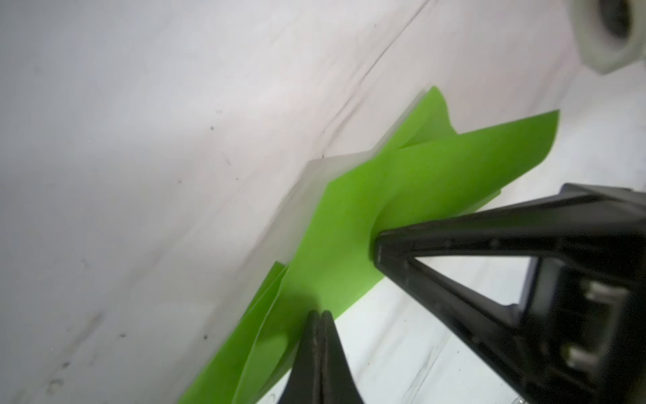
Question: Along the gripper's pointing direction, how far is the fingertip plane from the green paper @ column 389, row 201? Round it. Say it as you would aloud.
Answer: four centimetres

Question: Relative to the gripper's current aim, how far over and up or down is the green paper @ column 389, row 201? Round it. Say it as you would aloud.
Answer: right: three centimetres, up: four centimetres

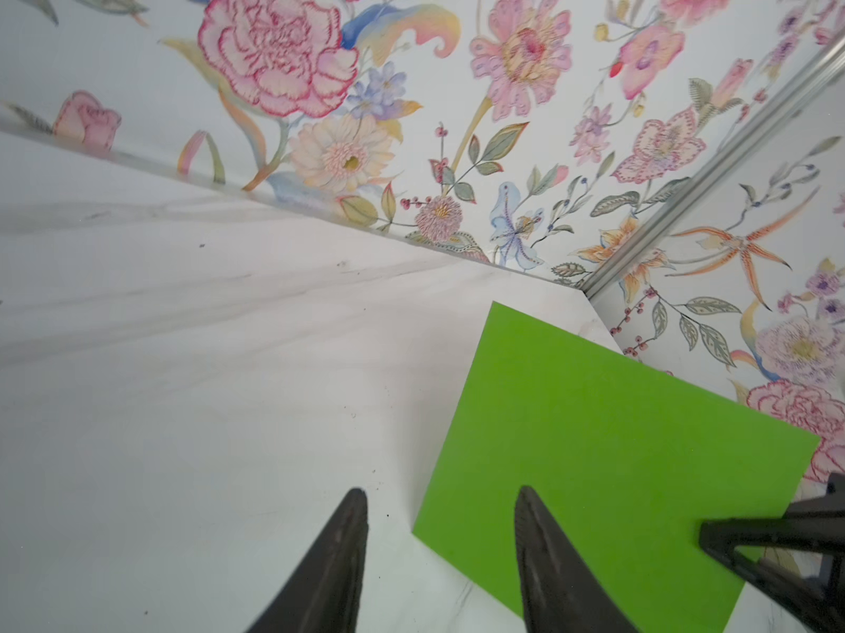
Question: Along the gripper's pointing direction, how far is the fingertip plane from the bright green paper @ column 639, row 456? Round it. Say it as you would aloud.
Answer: ten centimetres

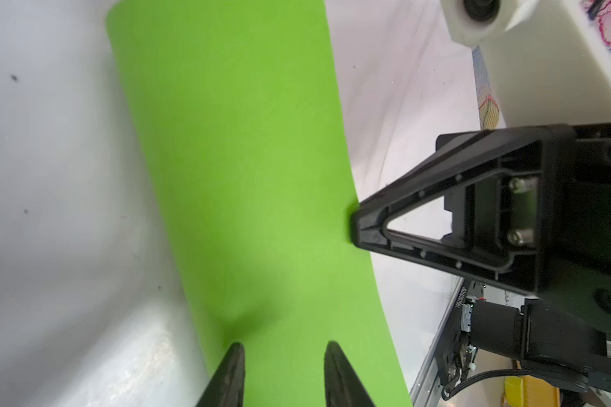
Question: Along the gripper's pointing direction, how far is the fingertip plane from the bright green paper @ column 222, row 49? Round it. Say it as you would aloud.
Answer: four centimetres

